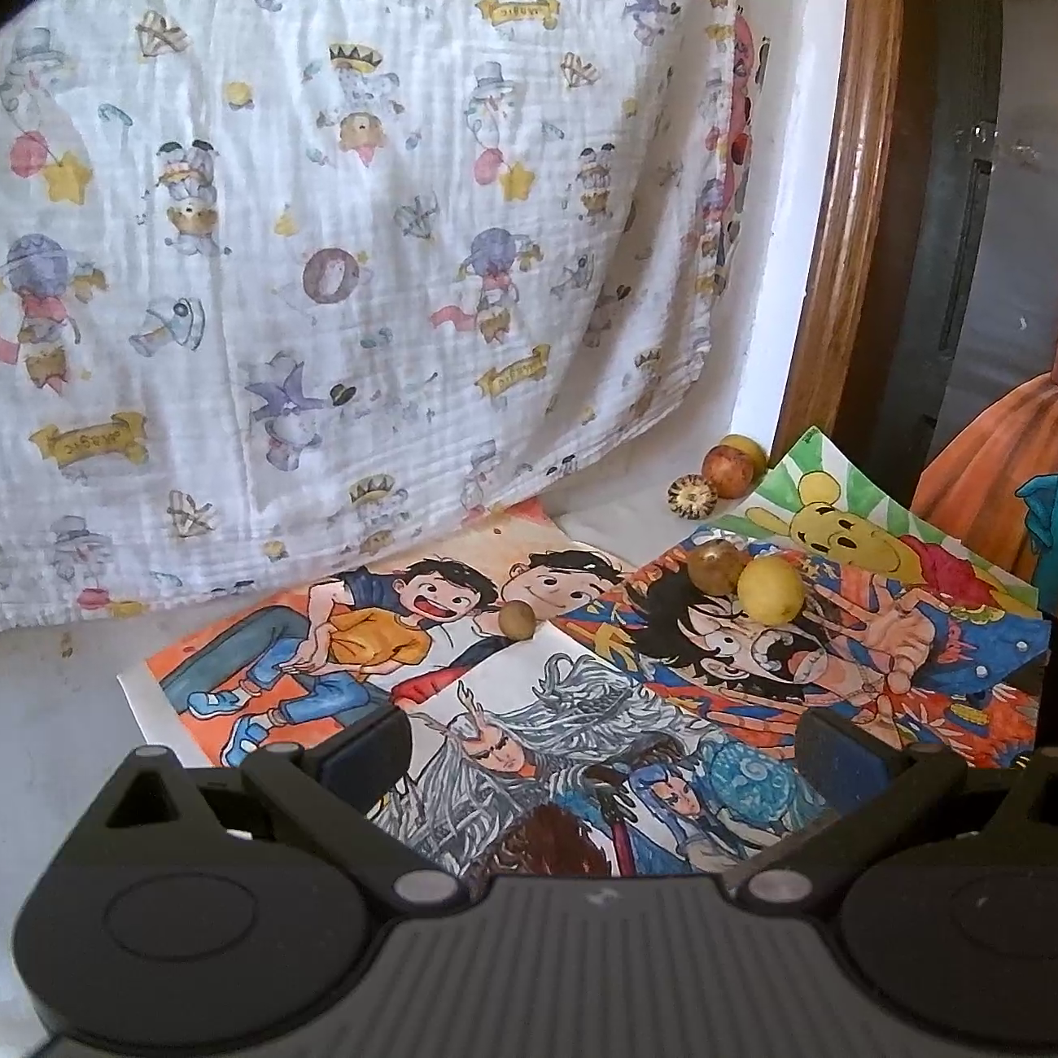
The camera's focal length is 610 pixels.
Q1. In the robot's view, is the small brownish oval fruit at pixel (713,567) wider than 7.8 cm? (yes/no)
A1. No.

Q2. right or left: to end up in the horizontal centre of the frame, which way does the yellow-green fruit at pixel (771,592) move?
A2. Left.

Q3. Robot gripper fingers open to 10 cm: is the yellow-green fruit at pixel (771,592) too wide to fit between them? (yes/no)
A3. No.

